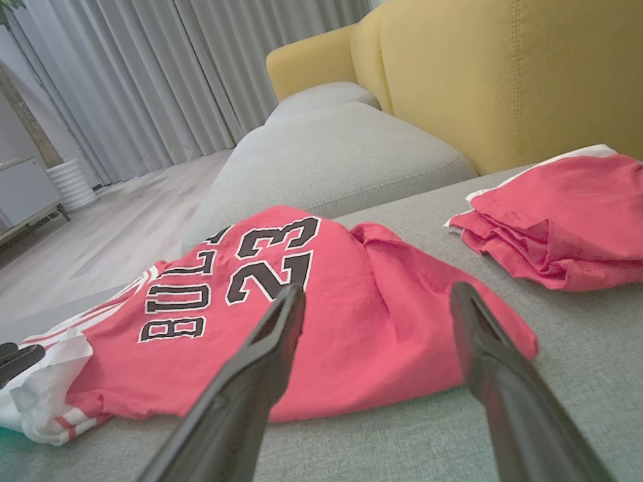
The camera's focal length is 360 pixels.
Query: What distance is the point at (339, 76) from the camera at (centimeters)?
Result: 264.4 centimeters.
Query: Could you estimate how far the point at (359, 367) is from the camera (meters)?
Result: 0.202 meters.
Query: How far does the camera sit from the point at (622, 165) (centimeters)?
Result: 27.5 centimeters.
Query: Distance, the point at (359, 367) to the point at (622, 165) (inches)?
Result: 11.1 inches.
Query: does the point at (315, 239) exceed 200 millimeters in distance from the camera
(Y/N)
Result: Y.
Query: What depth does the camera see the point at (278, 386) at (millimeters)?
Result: 86 millimeters.
